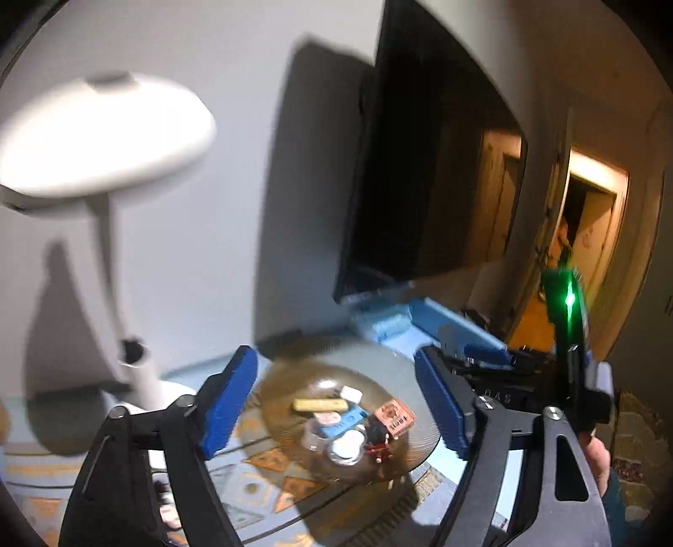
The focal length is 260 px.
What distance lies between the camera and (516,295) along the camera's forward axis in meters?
2.000

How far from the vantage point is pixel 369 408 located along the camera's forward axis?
1.302 feet

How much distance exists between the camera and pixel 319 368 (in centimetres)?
43.3

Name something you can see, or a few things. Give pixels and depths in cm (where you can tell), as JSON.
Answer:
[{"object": "white desk lamp", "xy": [101, 138]}, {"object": "clear round lid", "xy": [347, 447]}, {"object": "white charger block", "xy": [351, 395], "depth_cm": 38.8}, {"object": "yellow bar", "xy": [320, 404], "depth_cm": 36.3}, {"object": "dark screen", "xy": [404, 177], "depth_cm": 36.5}, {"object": "tissue pack", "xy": [384, 325], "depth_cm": 56.2}]

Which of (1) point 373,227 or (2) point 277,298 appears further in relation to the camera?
(2) point 277,298

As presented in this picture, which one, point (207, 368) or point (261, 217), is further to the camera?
point (207, 368)

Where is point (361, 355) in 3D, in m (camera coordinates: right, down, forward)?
(0.052, 0.137, 0.459)

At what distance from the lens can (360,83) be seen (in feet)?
1.147

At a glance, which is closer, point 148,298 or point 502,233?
point 148,298

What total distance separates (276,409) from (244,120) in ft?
1.324

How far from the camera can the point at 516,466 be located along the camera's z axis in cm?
27.7

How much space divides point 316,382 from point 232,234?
0.278 m

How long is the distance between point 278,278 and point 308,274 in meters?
0.062

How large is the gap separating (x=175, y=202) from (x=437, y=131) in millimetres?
429

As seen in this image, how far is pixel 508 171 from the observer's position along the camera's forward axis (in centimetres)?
68.1

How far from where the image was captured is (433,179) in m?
0.418

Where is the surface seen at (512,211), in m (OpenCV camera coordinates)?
(0.735, -0.284, 0.845)

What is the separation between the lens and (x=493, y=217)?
0.702 meters
